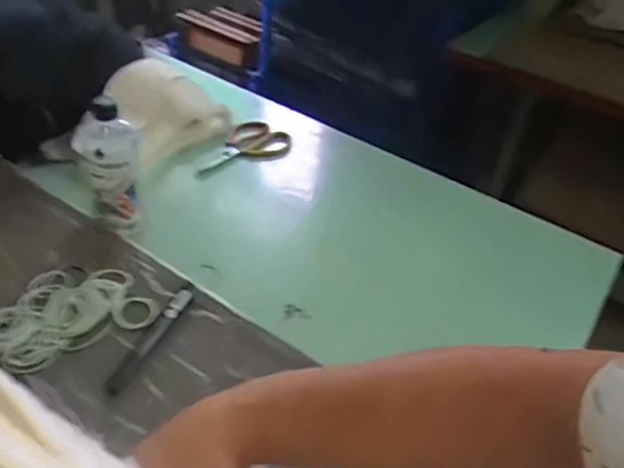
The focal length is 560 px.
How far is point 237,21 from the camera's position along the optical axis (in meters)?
2.019

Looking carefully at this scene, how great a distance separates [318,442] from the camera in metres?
0.329

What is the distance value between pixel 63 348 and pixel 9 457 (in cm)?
32.5

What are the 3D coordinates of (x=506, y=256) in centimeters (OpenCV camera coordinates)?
(34.0, 3.9, 98.2)

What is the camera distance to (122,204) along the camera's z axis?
0.709 meters

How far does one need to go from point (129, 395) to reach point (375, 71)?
4.115 feet

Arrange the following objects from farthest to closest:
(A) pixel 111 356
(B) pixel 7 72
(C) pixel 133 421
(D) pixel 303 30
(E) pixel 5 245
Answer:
(D) pixel 303 30 → (B) pixel 7 72 → (E) pixel 5 245 → (A) pixel 111 356 → (C) pixel 133 421

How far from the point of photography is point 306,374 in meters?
0.338

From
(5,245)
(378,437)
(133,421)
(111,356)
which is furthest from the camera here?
(5,245)

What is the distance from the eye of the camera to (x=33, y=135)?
32.91 inches

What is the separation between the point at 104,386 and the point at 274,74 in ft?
4.894

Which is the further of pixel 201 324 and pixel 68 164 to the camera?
pixel 68 164

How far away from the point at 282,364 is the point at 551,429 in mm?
291

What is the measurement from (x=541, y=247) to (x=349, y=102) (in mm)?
962

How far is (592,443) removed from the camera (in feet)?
0.941

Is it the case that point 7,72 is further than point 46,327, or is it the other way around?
point 7,72

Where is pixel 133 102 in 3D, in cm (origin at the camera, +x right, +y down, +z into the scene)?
(-27.7, -20.4, 86.9)

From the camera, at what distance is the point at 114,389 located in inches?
20.86

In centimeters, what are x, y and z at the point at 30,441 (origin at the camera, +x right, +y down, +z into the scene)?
(-13.9, 10.2, 27.7)

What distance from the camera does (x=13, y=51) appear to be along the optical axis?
0.805 meters

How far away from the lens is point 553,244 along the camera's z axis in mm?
893

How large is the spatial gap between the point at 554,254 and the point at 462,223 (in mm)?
165

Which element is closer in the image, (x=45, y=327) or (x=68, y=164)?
(x=45, y=327)
